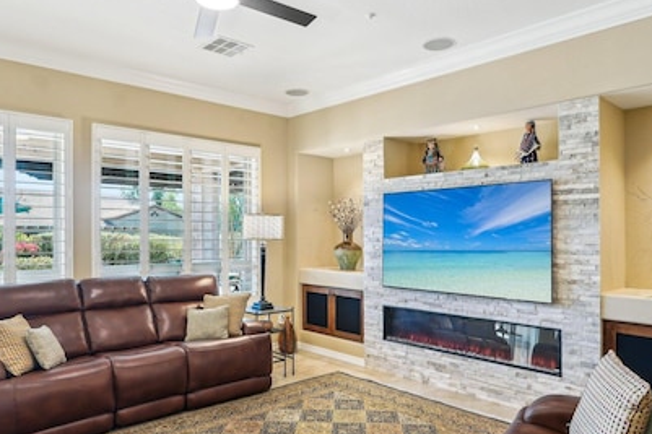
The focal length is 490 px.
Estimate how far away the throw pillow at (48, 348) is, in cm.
351.0
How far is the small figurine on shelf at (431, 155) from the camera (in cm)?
503.9
